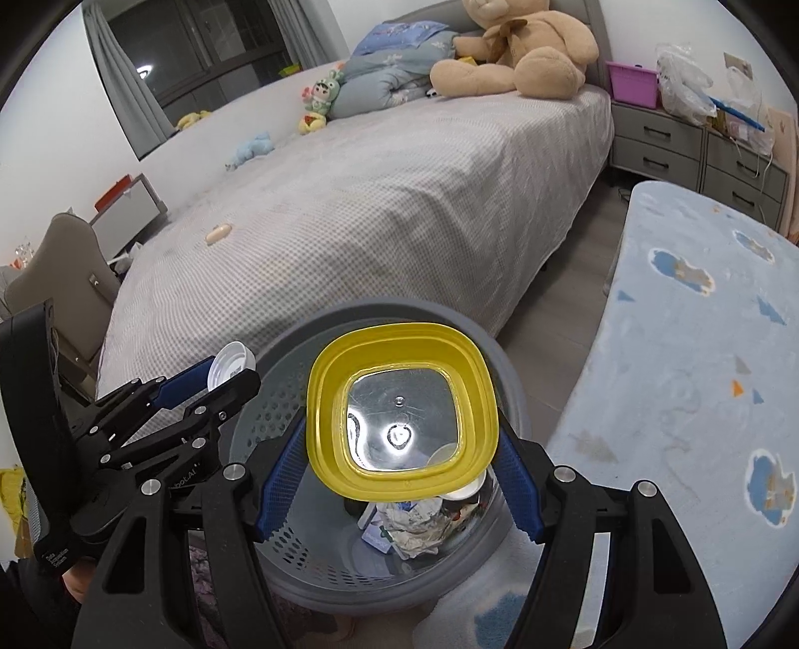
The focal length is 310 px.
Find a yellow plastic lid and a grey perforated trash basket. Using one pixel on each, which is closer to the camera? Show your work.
Yellow plastic lid: pixel (398, 393), depth ≈ 12.7 cm
Grey perforated trash basket: pixel (317, 562), depth ≈ 20.5 cm
Depths: 12.7 < 20.5
Closer: yellow plastic lid
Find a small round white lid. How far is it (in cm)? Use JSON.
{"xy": [234, 357], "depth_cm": 18.5}
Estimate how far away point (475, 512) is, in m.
0.322
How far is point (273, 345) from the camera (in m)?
0.285
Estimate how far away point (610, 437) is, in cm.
15.9
